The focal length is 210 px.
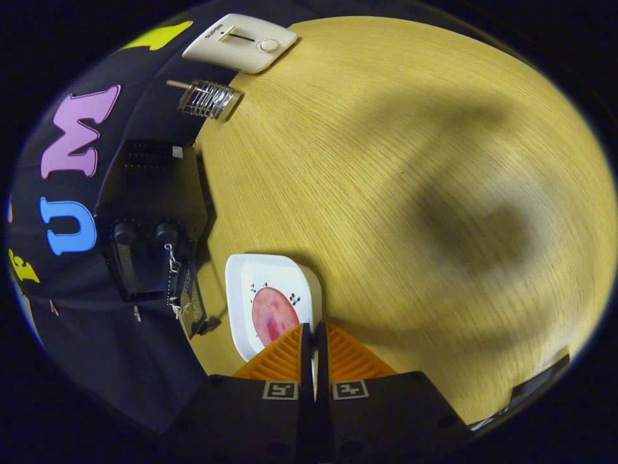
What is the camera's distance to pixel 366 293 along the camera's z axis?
0.146 m

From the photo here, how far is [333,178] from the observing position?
167 millimetres

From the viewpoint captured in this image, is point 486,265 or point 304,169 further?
point 304,169

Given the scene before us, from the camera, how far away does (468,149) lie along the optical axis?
3.80 inches

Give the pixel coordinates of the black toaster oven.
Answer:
(148, 193)

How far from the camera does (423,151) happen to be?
0.119 meters

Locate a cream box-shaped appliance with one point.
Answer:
[241,42]

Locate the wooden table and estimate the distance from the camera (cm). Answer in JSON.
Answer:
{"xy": [414, 160], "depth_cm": 12.4}

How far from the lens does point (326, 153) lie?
6.77 inches

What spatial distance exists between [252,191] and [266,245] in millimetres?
78

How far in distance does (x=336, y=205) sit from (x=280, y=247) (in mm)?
75

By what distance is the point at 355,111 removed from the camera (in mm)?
153

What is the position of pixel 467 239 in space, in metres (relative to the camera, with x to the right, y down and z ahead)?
(0.101, 0.005, 0.103)

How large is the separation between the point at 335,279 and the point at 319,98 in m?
0.211

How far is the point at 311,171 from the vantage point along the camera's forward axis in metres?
0.182

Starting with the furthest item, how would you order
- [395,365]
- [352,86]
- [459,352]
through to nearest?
[352,86] > [395,365] > [459,352]

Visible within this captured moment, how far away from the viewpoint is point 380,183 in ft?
0.465

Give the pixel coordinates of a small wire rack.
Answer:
(208, 98)

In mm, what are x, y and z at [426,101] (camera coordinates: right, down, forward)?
(92, -120, 111)

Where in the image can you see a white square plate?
[244, 283]

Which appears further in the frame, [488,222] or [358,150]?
[358,150]
